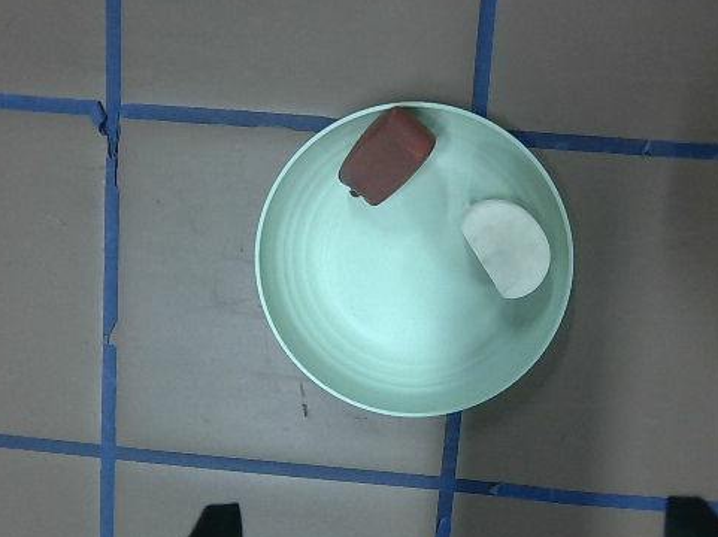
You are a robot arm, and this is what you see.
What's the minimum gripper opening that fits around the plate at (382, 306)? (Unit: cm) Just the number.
19.7
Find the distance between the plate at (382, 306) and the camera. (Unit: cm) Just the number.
46.0
